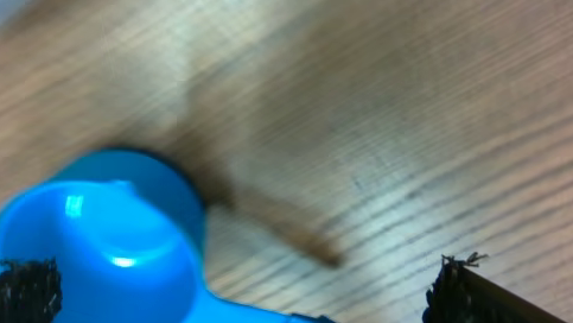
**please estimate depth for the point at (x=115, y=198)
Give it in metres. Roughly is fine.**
0.18 metres

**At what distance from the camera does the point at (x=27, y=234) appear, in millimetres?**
160 millimetres

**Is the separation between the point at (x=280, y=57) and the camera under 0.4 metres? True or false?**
True

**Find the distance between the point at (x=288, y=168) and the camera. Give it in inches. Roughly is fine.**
7 inches

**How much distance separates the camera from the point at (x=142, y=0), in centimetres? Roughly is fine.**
16 centimetres

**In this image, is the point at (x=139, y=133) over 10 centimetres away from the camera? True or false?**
True

